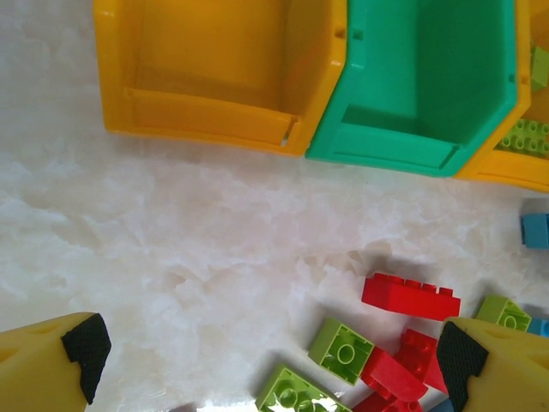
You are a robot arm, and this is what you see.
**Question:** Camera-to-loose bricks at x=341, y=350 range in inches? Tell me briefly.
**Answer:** 9.2 inches or so.

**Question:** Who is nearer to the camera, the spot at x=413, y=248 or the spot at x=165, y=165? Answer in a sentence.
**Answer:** Pretty sure it's the spot at x=165, y=165.

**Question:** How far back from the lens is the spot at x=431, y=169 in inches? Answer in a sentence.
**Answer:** Its depth is about 9.8 inches.

